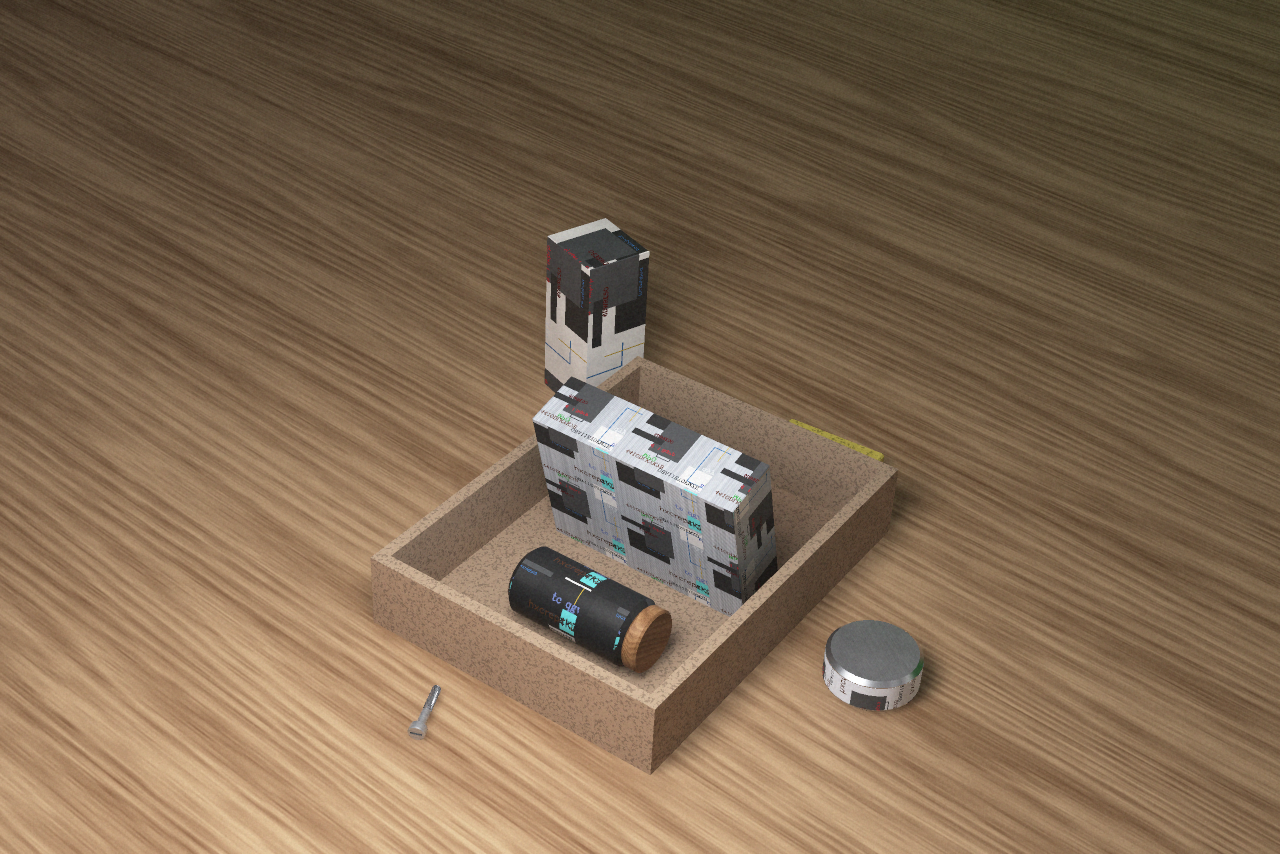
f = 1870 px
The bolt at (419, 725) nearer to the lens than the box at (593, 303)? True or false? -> True.
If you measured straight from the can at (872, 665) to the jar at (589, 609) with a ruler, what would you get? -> 0.25 m.
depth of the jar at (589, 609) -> 1.60 m.
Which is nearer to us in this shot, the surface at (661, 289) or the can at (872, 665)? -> The can at (872, 665).
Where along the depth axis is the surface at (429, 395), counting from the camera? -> 1.94 m.
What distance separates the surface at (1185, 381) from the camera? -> 2.03 m.
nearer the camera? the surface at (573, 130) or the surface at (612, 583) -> The surface at (612, 583).
